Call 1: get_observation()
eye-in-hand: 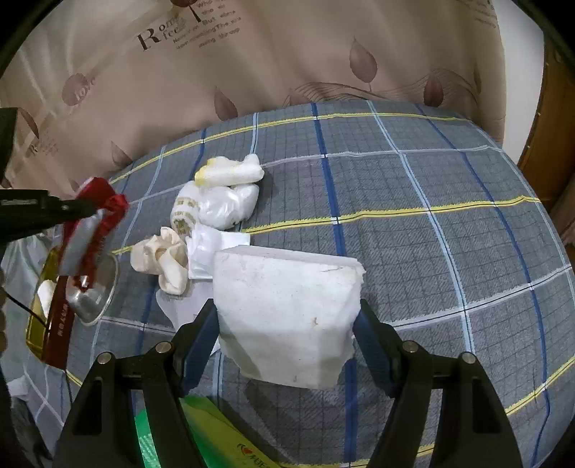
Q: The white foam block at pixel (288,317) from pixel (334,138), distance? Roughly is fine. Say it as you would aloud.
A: Two hundred eighty-one millimetres
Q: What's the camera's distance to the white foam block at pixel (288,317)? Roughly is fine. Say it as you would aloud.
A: Ninety-seven millimetres
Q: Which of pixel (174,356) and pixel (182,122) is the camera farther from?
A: Pixel (182,122)
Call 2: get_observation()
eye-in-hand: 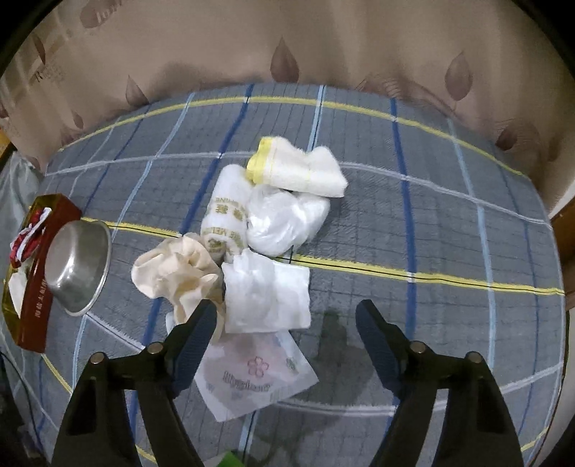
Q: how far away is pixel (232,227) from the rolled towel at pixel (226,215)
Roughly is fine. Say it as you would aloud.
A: Nine millimetres
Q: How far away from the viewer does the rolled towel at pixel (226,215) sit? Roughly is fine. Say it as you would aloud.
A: One hundred thirty-one millimetres
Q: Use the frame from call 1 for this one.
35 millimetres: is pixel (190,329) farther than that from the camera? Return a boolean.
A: True
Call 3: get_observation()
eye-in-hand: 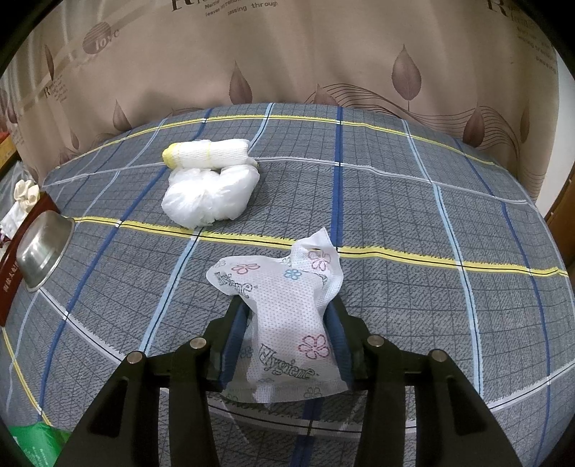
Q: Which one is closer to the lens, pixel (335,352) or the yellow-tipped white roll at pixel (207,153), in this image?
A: Pixel (335,352)
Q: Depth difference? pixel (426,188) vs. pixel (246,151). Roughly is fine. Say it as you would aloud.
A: Thirty millimetres
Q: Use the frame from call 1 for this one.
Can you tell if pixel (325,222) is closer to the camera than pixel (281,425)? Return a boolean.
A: False
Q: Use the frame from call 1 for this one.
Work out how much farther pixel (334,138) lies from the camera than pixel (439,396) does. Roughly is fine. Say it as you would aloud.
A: One hundred eighty-seven millimetres
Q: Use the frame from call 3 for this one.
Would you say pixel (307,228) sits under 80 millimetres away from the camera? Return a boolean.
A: False
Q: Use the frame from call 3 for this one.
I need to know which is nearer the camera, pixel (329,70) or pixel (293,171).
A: Pixel (293,171)
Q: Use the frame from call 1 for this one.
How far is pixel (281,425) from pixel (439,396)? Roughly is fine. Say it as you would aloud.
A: One hundred twenty millimetres
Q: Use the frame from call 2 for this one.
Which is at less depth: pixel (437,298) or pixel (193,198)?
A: Pixel (437,298)
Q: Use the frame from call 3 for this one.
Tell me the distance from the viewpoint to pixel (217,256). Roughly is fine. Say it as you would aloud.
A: One hundred forty-eight millimetres
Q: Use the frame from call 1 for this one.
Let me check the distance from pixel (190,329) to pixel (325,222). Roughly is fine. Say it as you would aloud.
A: One hundred sixty-seven millimetres
